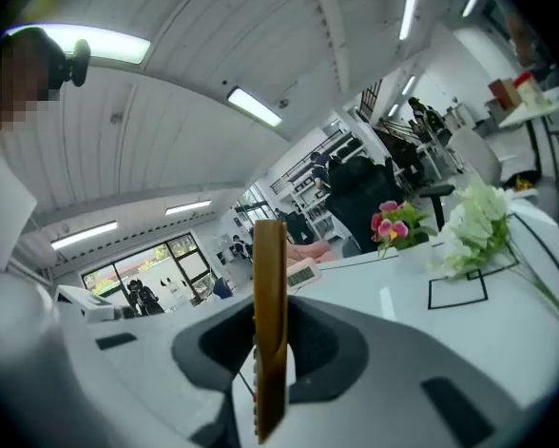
### how about pixel (270, 188), is it farther than 8 metres from the camera
Reply YES or NO.
NO.

### What distance separates pixel (326, 294) from the camera? (in meters) Just the number.
0.37

### I want to know how far pixel (147, 189) is from the camera. (in meters) Just the number.
2.02

### Say whether pixel (254, 186) sits closer to the lens than pixel (178, 189) does. Reply YES or NO.
NO.

### Where along the depth axis is pixel (283, 201), counting from the camera? (in meters) Just the number.
4.24

### Depth estimate for pixel (240, 211), please. (in meters) Just the number.
4.42

